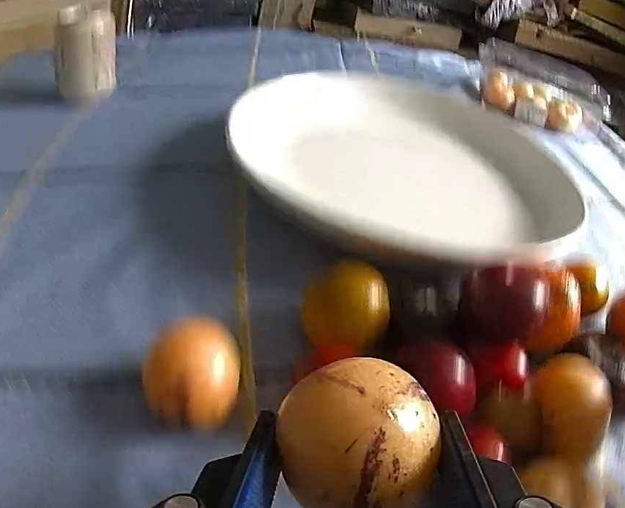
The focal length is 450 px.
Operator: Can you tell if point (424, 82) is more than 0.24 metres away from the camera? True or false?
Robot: True
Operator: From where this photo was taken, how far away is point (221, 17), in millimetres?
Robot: In this image, the depth of point (221, 17) is roughly 1232 millimetres.
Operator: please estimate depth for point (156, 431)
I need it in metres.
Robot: From the lens, point (156, 431) is about 0.16 metres away.
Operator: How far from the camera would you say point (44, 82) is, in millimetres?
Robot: The range from the camera to point (44, 82) is 416 millimetres.
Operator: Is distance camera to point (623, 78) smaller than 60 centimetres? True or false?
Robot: False
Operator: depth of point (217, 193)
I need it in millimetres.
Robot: Measured from the camera, point (217, 193) is 280 millimetres away.
